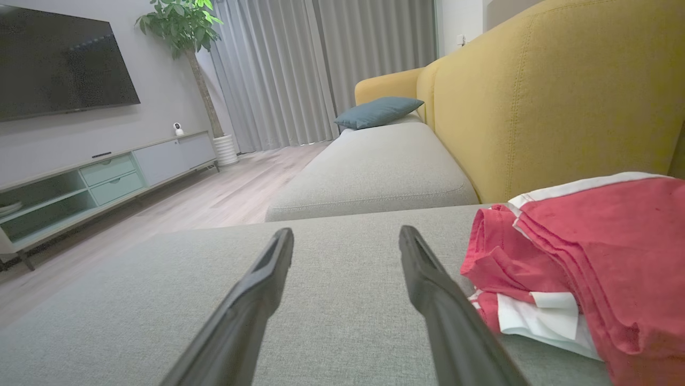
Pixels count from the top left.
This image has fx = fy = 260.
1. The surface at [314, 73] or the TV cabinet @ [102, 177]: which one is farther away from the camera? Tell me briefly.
The surface at [314, 73] is farther.
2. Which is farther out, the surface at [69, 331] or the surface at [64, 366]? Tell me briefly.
The surface at [69, 331], it's more distant.
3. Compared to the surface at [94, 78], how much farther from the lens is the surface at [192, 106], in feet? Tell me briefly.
The gap is 3.8 feet.
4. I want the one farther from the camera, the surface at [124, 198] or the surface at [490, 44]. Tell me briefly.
The surface at [124, 198], by depth.
